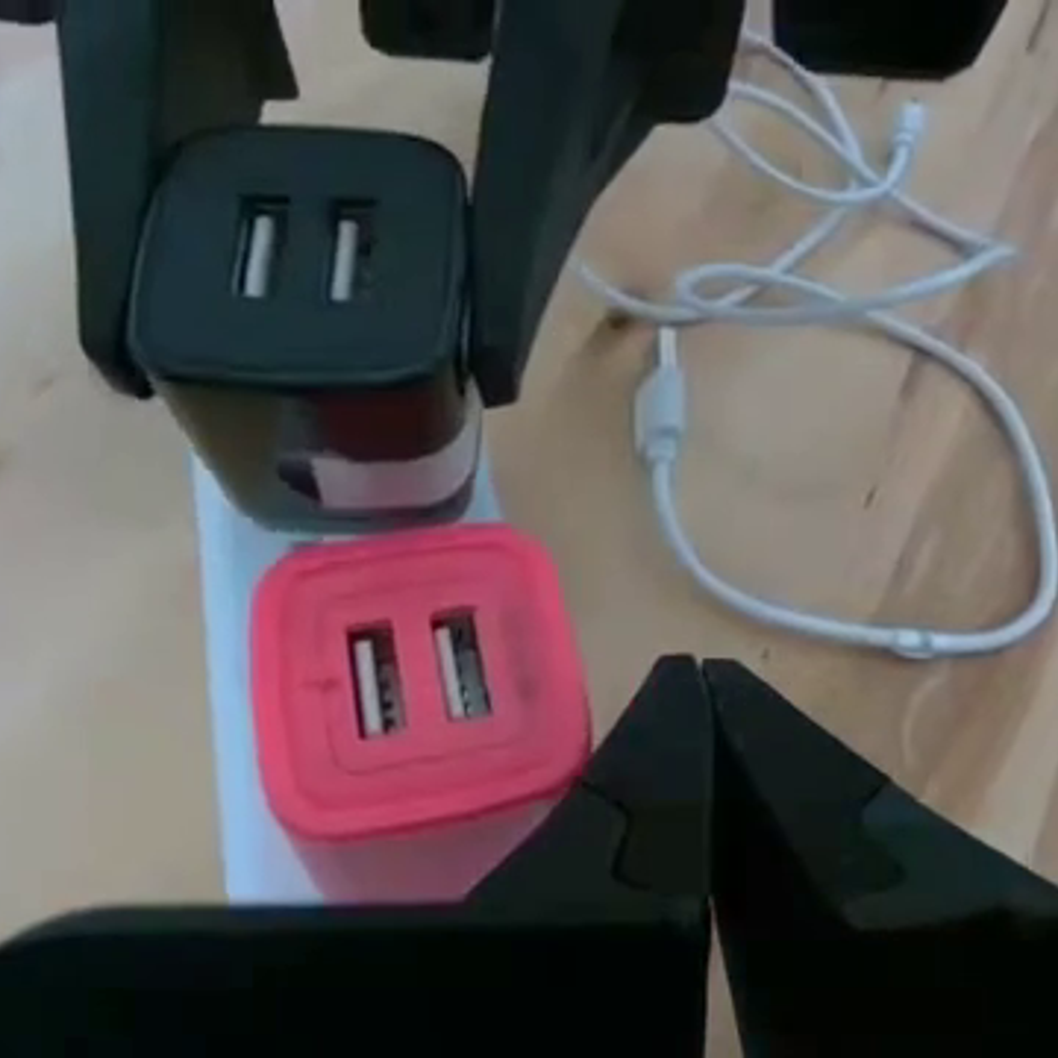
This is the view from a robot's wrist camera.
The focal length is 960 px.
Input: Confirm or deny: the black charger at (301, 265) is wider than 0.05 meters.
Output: nope
